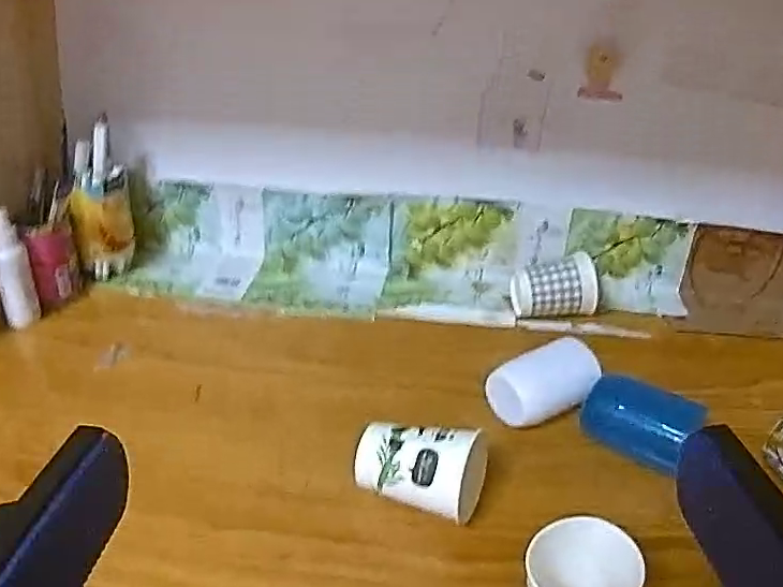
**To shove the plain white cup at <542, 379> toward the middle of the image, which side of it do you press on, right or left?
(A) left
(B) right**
B

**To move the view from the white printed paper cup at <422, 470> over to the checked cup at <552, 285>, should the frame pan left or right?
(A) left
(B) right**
B

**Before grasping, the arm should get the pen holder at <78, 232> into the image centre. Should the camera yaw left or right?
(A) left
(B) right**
A

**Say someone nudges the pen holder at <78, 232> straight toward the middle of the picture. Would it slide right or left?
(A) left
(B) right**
B

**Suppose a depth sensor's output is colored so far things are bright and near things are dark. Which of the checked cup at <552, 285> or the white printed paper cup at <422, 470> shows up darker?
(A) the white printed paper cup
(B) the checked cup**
A

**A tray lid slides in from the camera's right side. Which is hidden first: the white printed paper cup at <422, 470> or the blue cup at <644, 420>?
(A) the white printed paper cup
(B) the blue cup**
B

